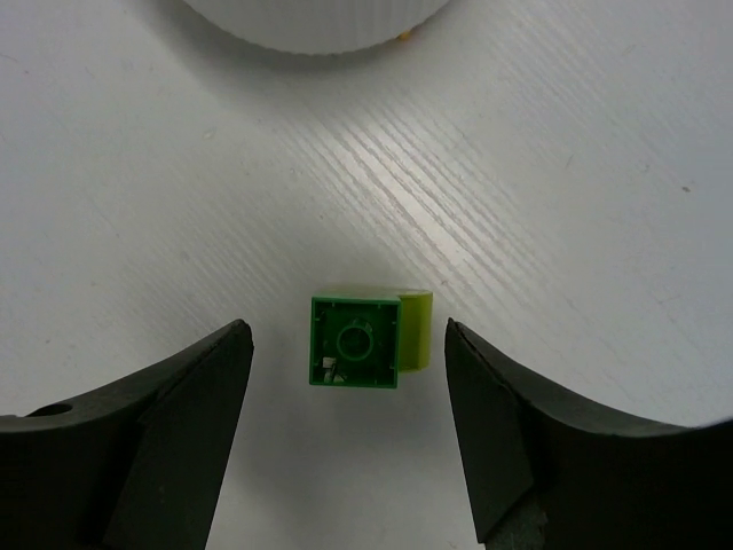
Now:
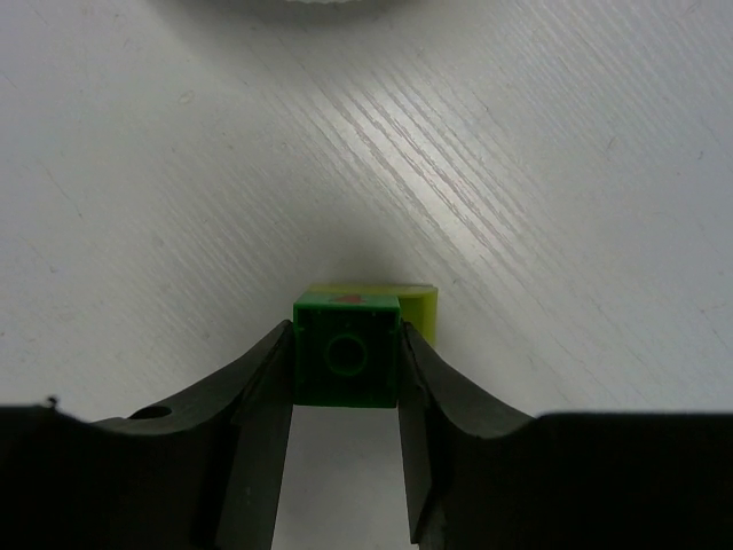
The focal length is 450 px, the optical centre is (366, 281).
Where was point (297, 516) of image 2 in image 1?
[309, 501]
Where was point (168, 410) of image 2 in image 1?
on the gripper
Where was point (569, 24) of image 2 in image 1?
[528, 64]
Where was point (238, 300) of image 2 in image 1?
[255, 305]
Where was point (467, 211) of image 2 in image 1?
[451, 221]
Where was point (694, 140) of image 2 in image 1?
[640, 156]
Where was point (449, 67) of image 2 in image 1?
[430, 101]
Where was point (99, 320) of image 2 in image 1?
[132, 326]
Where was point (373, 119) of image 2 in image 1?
[368, 147]
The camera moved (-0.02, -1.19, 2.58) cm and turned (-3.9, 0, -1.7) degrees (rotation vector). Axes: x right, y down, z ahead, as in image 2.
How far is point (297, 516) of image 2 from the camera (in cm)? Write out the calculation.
Match in image 1: (309, 501)
Lens distortion: small
With the camera's turn undone = (309, 501) rotated by (3.9, 0, 1.7) degrees = (305, 463)
Disparity in y = 463 - 516 = -53 px
Pixels from centre = 463 - 281 = 182 px
Depth = (focal length × move down - pixels from centre × move ahead) / disparity = (450 × (-1.19) - 182 × 2.58) / (-53) = (-535.5 - 469.56) / (-53) = -1005.06 / (-53) = 19.0 cm
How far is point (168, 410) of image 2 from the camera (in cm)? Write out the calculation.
Match in image 1: it moves with the camera, so can't triangulate
Depth by eye ≈ 7.6 cm
